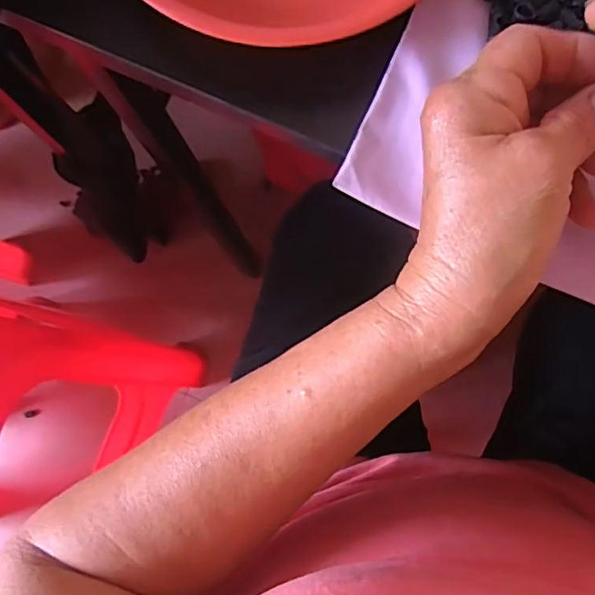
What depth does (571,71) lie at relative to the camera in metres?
0.22

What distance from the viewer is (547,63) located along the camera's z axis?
0.712 ft

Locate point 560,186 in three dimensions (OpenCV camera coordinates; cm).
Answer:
(9.5, -3.9, 18.8)

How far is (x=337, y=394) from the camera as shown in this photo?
0.22 m

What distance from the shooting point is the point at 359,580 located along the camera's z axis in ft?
0.65

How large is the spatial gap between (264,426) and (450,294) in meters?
0.10

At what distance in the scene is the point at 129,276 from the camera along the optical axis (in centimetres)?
111.0

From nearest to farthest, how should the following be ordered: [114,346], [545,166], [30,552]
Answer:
[545,166], [30,552], [114,346]

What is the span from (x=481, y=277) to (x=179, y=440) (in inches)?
5.87

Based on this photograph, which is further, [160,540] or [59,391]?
[59,391]

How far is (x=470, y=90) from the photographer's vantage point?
0.20m

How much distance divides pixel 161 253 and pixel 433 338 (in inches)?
36.56

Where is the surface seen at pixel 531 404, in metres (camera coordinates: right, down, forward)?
(0.212, 0.098, 0.447)

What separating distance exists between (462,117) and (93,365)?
0.68 m

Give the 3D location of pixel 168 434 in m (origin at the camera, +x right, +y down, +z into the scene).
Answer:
(-0.057, 0.065, 0.253)

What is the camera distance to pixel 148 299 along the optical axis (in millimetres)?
1115

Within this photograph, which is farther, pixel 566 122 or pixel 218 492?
pixel 218 492

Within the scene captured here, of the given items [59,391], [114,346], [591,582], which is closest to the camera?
[591,582]

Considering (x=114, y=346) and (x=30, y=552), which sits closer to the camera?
(x=30, y=552)

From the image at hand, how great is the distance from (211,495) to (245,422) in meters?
0.04

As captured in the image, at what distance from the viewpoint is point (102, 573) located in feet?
0.78

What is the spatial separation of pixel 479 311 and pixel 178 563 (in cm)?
17.5

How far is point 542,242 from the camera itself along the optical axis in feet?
0.62
